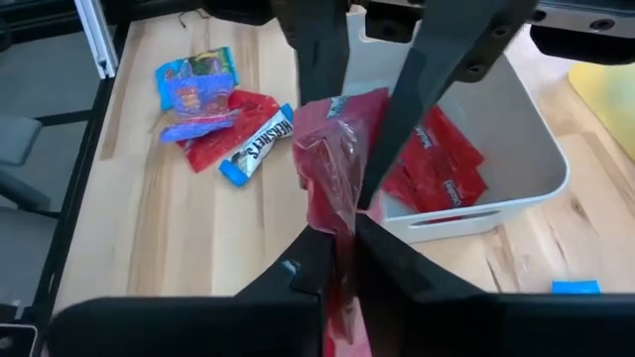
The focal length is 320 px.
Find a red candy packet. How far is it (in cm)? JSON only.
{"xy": [210, 147], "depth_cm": 32.8}
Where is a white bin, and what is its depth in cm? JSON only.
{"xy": [488, 107], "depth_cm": 27.2}
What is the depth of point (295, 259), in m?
0.07
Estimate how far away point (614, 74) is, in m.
0.29
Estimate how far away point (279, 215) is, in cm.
28.9
